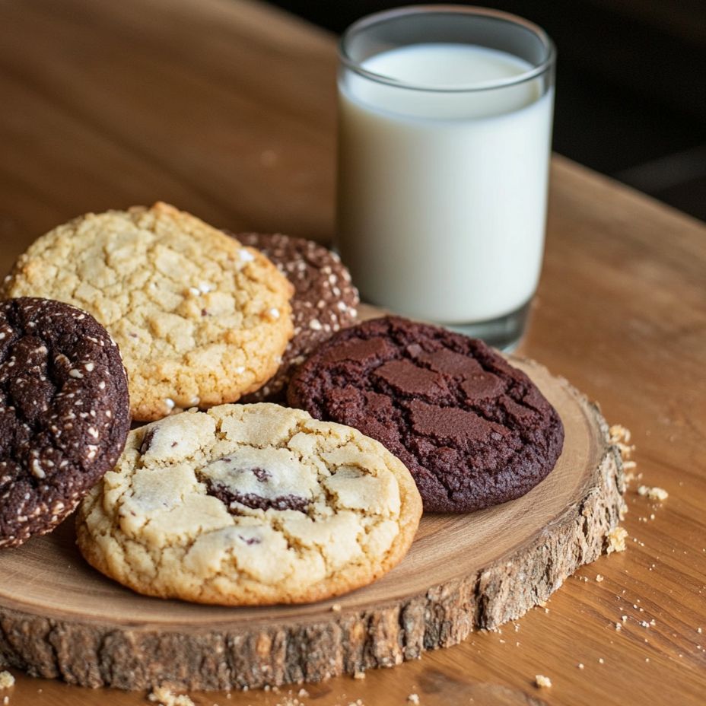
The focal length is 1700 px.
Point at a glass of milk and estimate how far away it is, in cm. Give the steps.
Location: (446, 163)
Edges: (437, 6), (456, 329)
Span in the image = sqrt((456 - 437)^2 + (329 - 6)^2) = 324 px
Real span: about 11.1 cm
Distance = focal length * real span / span in the image = 1700 * 11.1 / 324 = 58.2 cm
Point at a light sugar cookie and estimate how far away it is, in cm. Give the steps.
Location: (249, 507)
Edges: (80, 513), (420, 501)
Span in the image = sqrt((420 - 80)^2 + (513 - 501)^2) = 340 px
Real span: about 9.1 cm
Distance = focal length * real span / span in the image = 1700 * 9.1 / 340 = 45.5 cm
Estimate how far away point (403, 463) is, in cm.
47.3
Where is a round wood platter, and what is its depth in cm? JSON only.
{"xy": [272, 640], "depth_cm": 43.8}
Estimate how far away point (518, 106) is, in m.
0.563
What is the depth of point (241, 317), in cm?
51.6
